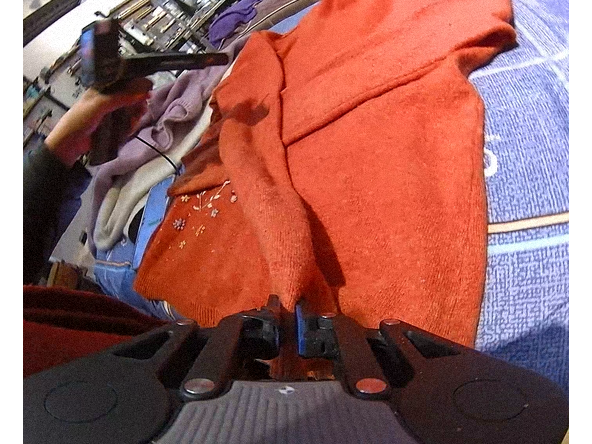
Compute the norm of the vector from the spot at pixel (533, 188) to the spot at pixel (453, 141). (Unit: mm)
65 millimetres
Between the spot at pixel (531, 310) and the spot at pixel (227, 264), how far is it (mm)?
240 millimetres
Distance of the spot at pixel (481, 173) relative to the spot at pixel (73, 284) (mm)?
2346 millimetres
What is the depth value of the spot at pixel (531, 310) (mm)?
106 millimetres
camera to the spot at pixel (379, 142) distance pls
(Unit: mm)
211 millimetres
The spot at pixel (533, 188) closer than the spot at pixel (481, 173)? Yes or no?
yes
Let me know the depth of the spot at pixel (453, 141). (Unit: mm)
173 millimetres
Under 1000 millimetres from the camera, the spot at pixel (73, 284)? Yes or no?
no
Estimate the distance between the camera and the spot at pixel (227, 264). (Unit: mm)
262 millimetres
